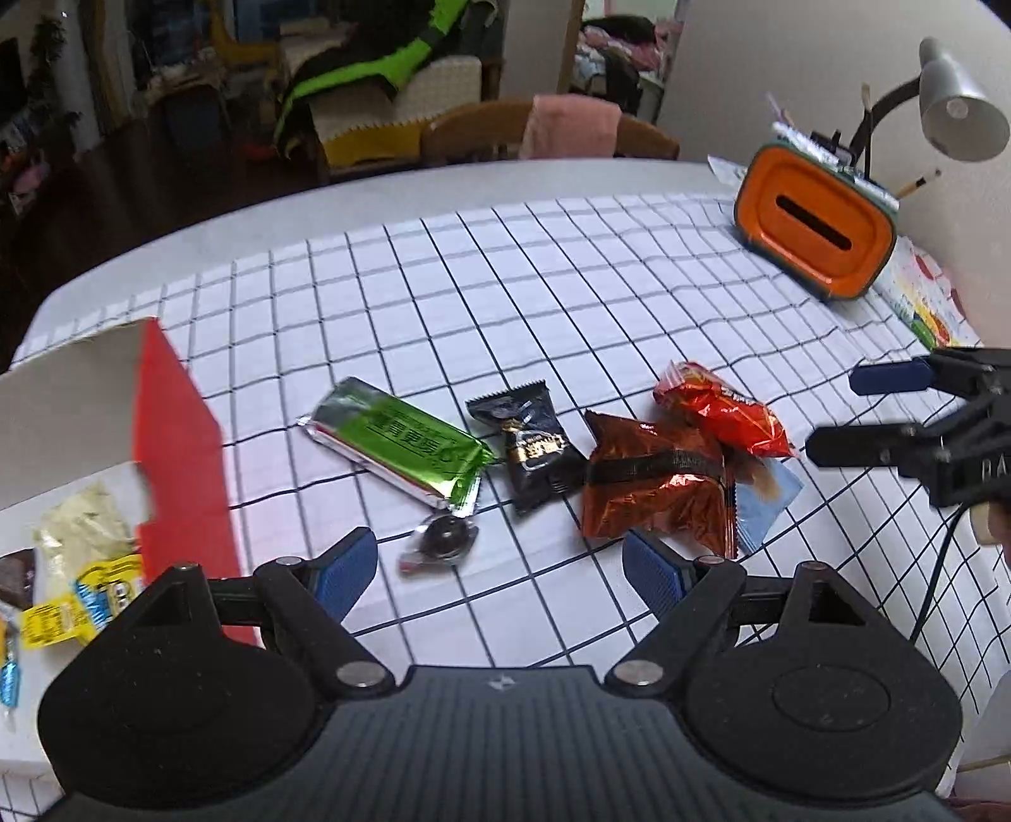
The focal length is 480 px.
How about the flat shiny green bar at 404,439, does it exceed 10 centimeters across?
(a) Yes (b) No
(b)

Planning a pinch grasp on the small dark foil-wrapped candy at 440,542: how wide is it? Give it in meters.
0.026 meters

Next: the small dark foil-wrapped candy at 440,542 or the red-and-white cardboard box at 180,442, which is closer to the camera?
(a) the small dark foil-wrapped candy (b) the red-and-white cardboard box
(b)

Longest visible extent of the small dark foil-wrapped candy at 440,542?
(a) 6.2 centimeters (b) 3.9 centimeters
(b)

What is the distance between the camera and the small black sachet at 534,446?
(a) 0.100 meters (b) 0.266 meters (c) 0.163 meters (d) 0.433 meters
(b)

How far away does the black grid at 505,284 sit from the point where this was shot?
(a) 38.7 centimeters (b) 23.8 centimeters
(a)

